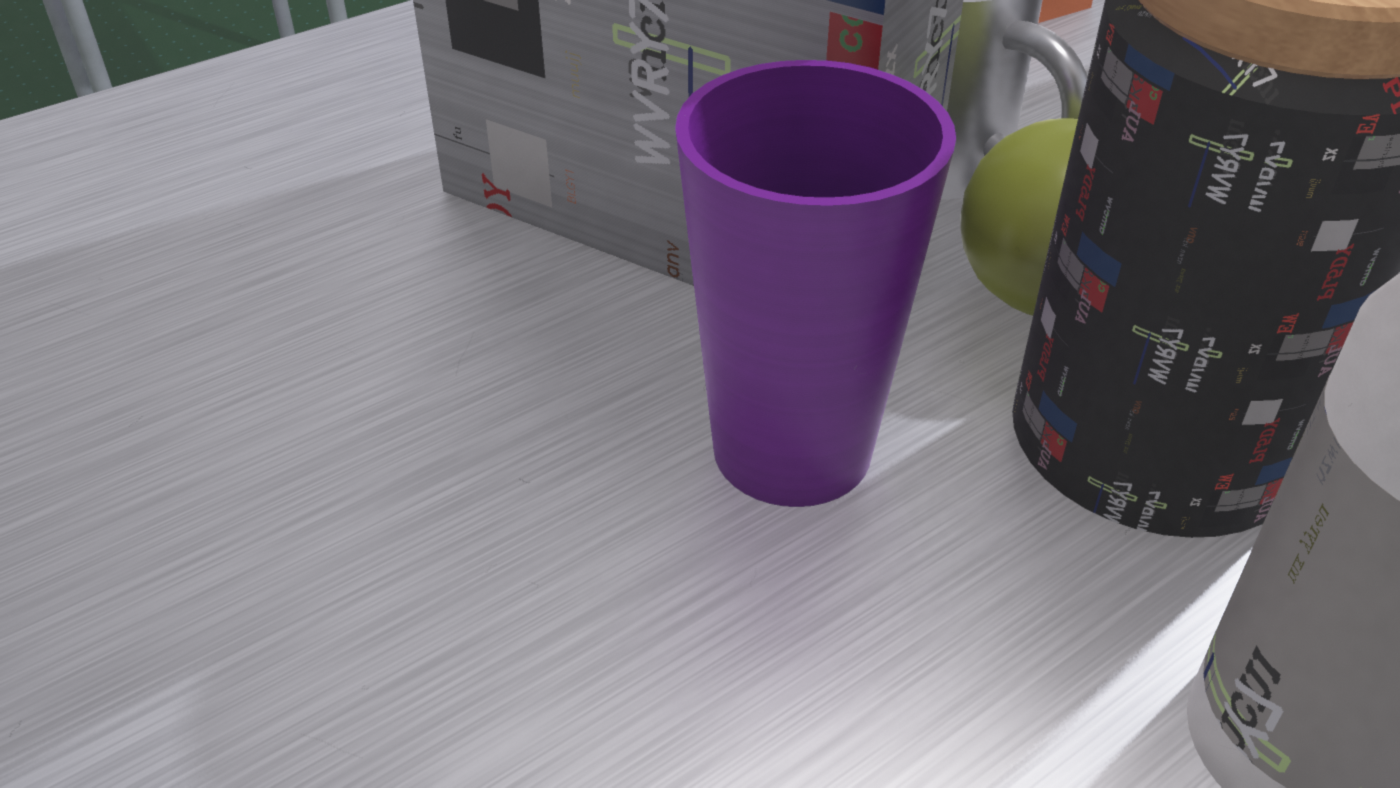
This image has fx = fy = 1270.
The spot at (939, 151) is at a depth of 289 mm.
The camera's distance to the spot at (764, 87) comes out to 321 mm.
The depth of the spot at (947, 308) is 417 mm.
